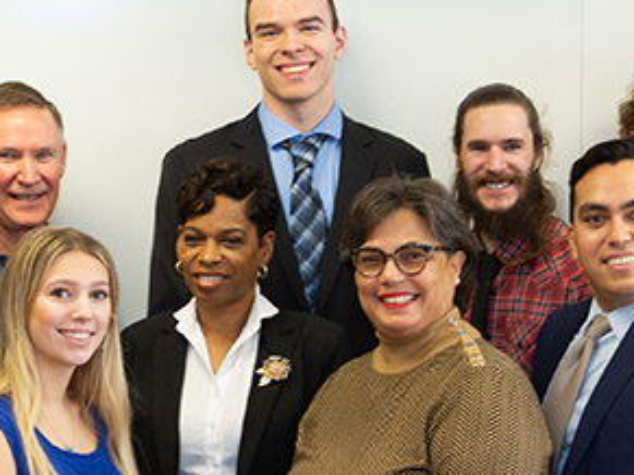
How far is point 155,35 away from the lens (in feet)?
11.8

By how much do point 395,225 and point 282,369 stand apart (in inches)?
14.9

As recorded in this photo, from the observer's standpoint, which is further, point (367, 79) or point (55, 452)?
point (367, 79)

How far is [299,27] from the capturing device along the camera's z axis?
3226 millimetres

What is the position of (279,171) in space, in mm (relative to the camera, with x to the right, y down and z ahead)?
(-95, -159, 3294)

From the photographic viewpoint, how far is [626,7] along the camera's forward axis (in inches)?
145

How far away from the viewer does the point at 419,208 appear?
2.29 metres

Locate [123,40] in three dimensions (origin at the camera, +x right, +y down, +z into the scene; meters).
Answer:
(-0.52, -0.52, 3.57)

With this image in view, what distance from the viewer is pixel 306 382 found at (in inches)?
98.2

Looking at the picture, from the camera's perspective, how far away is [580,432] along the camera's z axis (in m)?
2.33

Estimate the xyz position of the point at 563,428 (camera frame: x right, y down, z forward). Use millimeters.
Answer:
(439, 346, 2418)

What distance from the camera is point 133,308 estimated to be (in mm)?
3607

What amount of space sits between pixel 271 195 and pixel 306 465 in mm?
555

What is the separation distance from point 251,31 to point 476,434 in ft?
4.87

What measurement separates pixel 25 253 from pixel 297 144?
4.02 ft

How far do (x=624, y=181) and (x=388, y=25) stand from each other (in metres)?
1.40

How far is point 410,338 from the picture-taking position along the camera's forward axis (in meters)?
2.31

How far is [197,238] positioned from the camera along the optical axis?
2.52m

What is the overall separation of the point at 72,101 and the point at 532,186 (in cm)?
124
